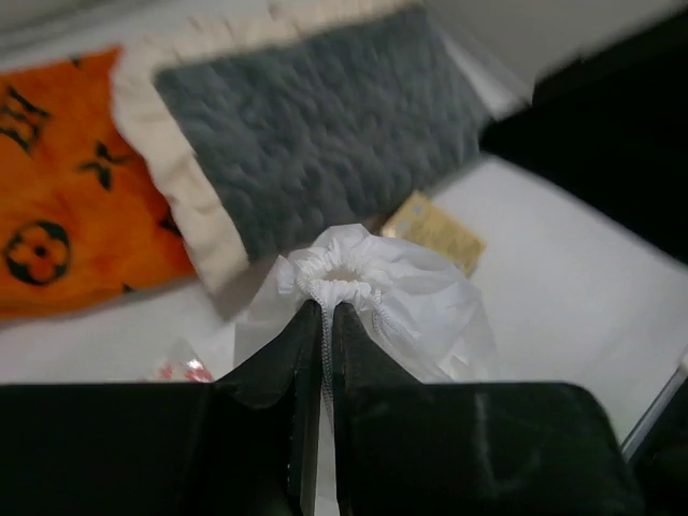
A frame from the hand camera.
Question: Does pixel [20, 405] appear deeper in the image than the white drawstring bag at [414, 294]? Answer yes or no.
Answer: no

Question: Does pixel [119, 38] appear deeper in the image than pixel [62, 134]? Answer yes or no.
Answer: yes

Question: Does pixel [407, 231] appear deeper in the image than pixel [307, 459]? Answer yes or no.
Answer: yes

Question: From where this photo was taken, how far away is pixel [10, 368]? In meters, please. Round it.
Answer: 0.34

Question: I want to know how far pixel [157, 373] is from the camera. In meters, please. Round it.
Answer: 0.35

